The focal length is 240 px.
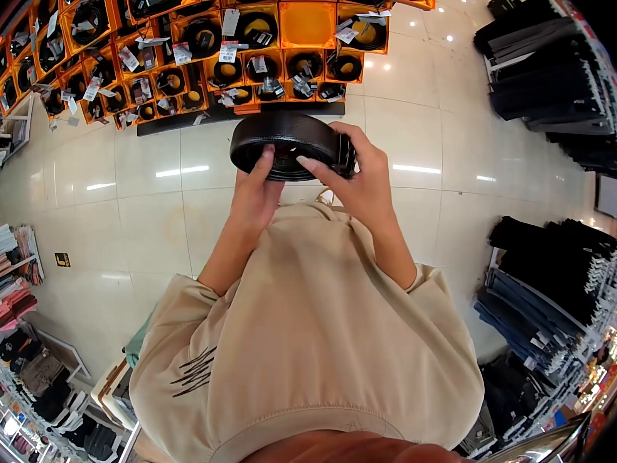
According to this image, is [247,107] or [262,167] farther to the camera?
[247,107]

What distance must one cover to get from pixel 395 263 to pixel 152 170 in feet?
5.239

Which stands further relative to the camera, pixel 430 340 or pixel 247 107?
pixel 247 107

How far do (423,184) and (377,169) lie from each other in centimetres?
146.4

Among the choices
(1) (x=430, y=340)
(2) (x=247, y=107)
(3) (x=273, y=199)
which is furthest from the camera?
(2) (x=247, y=107)

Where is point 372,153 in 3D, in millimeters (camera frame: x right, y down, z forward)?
(70, -84, 241)

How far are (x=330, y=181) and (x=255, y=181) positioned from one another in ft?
0.304

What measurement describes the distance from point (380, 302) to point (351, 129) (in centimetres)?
22.7

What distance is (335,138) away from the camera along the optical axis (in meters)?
0.242

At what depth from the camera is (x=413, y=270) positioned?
380mm

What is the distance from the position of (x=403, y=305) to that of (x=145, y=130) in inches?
66.73

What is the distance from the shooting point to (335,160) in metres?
0.243

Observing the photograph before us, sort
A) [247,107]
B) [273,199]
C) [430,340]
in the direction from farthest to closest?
[247,107] > [273,199] > [430,340]

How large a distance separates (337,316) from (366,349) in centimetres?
5.7

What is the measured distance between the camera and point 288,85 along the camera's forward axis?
102.2 cm

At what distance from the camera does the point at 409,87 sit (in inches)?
52.52

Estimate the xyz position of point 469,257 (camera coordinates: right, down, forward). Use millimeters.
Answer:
(1421, 217, 1745)

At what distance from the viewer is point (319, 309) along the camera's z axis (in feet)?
0.905

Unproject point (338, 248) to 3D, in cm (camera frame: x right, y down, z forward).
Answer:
(5.5, 3.2, 44.2)

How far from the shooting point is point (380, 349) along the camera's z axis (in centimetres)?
22.9

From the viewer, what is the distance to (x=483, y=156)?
4.902 feet

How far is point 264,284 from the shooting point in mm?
302
